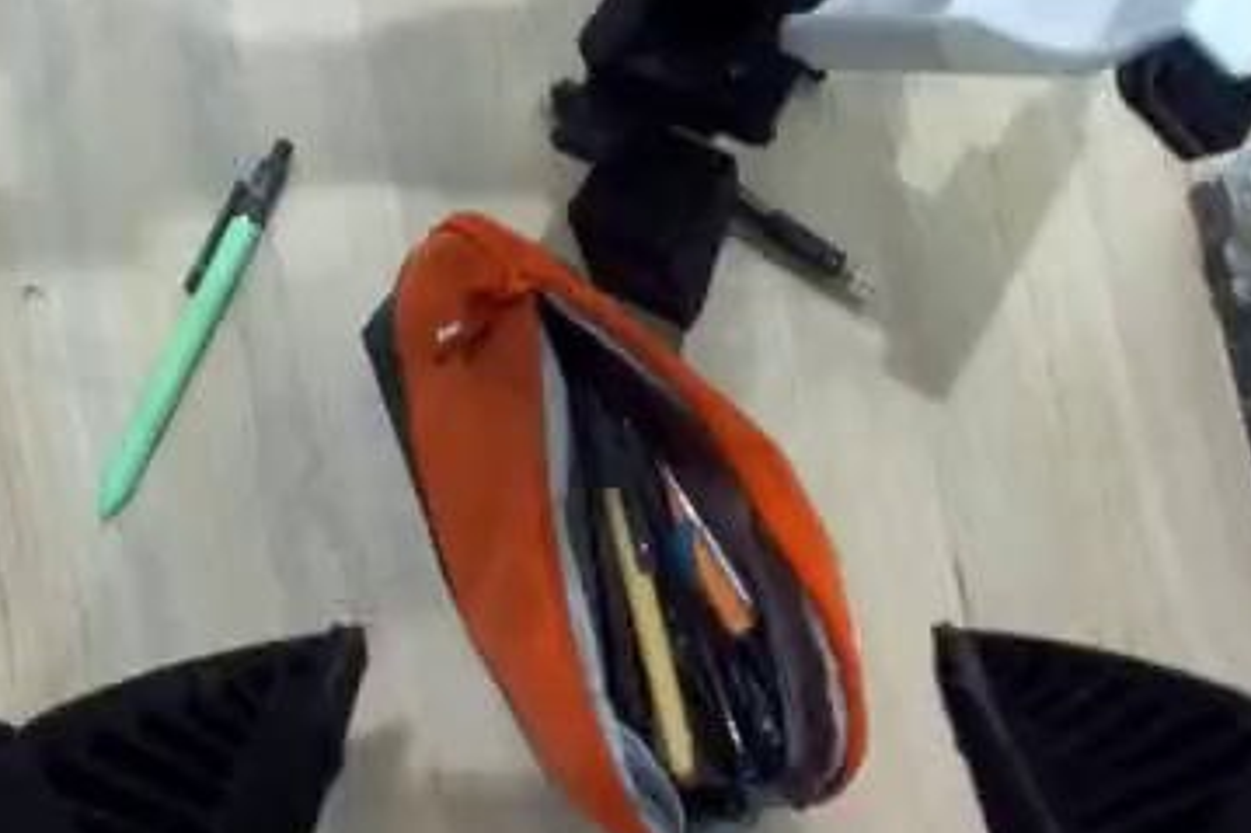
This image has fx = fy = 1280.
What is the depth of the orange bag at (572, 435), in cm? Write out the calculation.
Actual size ≈ 21.5 cm
Endpoints: (461, 218), (762, 807)
Apparent size = √((762 - 461)² + (807 - 218)²) = 661 px
Distance = focal length · actual size / apparent size = 1280 · 21.5 / 661 = 41.6 cm
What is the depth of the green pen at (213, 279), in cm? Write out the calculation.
Actual size ≈ 14.7 cm
Endpoints: (104, 518), (276, 144)
Apparent size = √((276 - 104)² + (518 - 144)²) = 412 px
Distance = focal length · actual size / apparent size = 1280 · 14.7 / 412 = 45.7 cm
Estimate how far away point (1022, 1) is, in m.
0.297
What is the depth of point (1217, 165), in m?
0.528
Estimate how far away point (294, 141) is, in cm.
46.5
